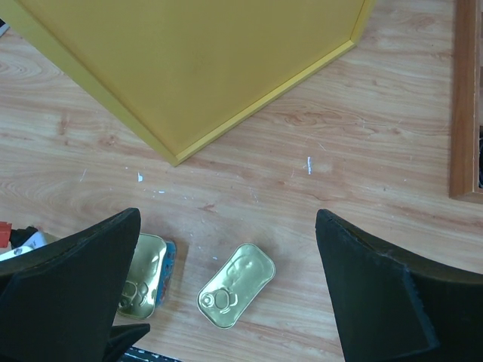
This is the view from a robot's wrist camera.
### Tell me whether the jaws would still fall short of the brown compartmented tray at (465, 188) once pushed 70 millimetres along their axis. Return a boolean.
true

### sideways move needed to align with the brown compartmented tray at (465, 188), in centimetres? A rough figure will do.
right 29 centimetres

